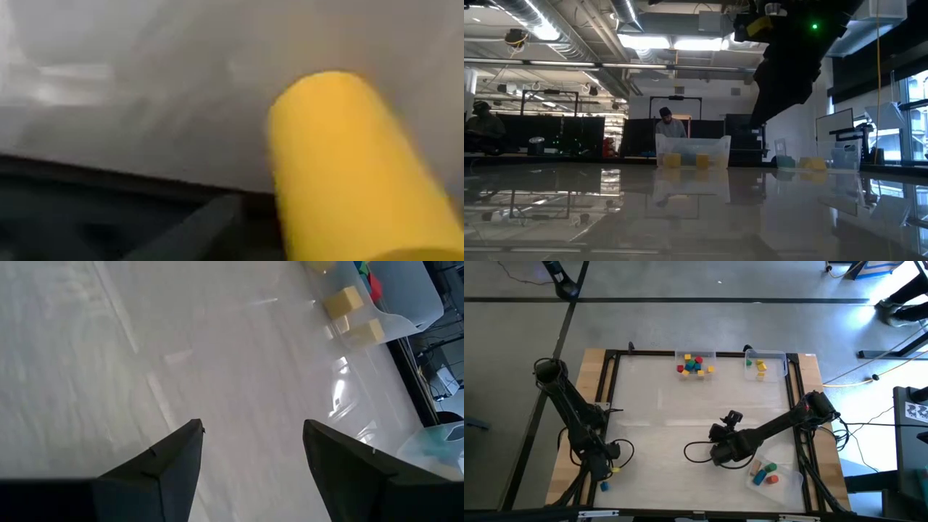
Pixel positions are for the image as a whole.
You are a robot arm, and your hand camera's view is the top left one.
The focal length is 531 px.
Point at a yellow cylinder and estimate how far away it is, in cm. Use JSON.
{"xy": [378, 232], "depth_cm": 8.2}
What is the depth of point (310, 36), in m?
0.121
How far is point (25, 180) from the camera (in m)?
0.118
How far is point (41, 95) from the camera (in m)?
0.119
